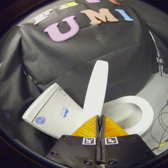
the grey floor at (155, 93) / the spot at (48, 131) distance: 113.1 cm
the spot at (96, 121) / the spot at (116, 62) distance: 67.4 cm
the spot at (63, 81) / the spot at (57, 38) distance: 47.8 cm
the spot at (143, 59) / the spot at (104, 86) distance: 84.8 cm
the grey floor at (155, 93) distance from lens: 63.7 cm
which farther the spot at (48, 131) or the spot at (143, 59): the spot at (143, 59)
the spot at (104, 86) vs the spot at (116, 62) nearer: the spot at (104, 86)
